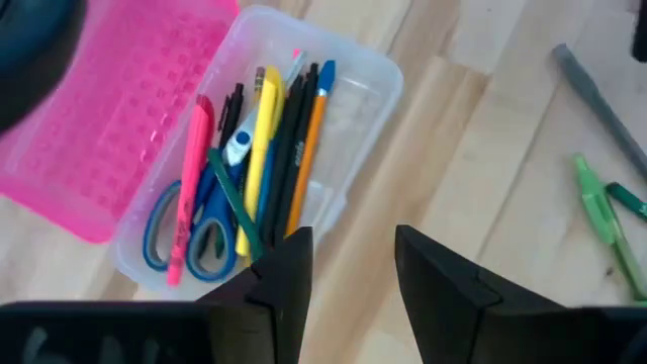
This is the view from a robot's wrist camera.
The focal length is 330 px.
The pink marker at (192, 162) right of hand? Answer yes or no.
no
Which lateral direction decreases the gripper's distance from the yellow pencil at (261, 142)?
left
